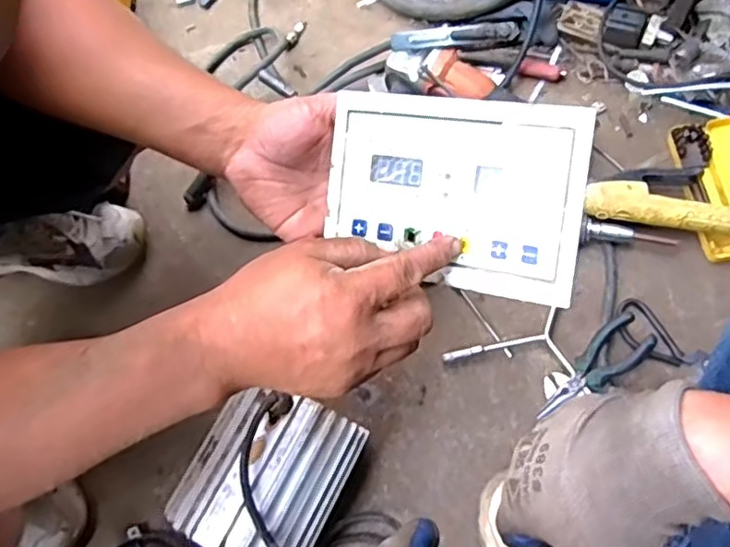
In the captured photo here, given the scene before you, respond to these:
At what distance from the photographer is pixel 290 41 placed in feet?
3.078

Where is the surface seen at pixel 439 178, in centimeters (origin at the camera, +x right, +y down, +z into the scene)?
(4.9, -6.2, 40.7)

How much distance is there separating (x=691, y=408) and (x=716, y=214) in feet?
1.707

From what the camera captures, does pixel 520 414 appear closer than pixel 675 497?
No

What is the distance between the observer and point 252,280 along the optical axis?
1.193ft

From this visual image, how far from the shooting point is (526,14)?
0.870 meters

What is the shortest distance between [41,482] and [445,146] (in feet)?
0.950

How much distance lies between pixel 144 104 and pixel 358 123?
0.163 metres

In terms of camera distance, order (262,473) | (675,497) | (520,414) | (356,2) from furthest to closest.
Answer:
(356,2) → (520,414) → (262,473) → (675,497)

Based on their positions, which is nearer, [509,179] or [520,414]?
[509,179]

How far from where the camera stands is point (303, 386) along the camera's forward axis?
15.01 inches

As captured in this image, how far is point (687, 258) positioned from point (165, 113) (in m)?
0.632

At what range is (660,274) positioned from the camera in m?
0.762

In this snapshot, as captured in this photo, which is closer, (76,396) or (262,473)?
(76,396)

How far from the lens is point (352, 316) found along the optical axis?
35.7 cm

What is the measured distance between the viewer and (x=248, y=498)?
1.976ft

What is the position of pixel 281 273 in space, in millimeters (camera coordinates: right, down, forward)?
(-45, -1, 360)

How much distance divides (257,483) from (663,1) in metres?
0.799

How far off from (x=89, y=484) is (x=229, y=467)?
0.256 meters

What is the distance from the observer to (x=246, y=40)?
96.5cm

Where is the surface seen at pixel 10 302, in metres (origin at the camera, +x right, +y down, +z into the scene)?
(-0.461, 0.034, 0.903)

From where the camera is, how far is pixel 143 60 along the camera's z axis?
472 mm

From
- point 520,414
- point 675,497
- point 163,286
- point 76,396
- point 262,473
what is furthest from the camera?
point 163,286
